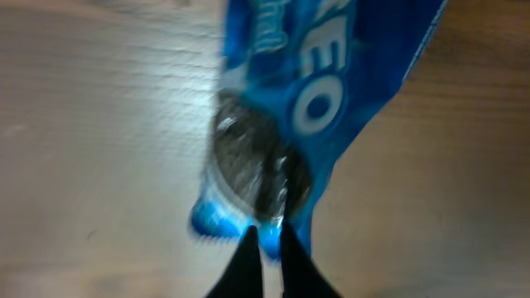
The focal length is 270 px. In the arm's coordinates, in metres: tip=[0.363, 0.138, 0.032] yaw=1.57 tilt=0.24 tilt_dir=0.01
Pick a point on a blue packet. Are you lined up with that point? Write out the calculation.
Blue packet: pixel (320, 55)
Going straight down, the gripper lands at: (262, 219)
Error right in the picture ≈ 0.019 m
Error up in the picture ≈ 0.054 m
Picture right, in the arm's axes = (cos(yaw), sin(yaw)) = (cos(1.57), sin(1.57)) = (0.001, 1.000)
Picture up, in the arm's axes = (-sin(yaw), cos(yaw)) = (-1.000, 0.001)
Move = error right × picture right + error up × picture up = 0.019 × (0.001, 1.000) + 0.054 × (-1.000, 0.001) = (-0.054, 0.019) m
Target = tip + move = (0.363, 0.138) + (-0.054, 0.019) = (0.309, 0.157) m
Length of the move = √((-0.054)² + 0.019²) = 0.057 m
Lined up (within 0.02 m)? 0.057 ≥ 0.02, so no
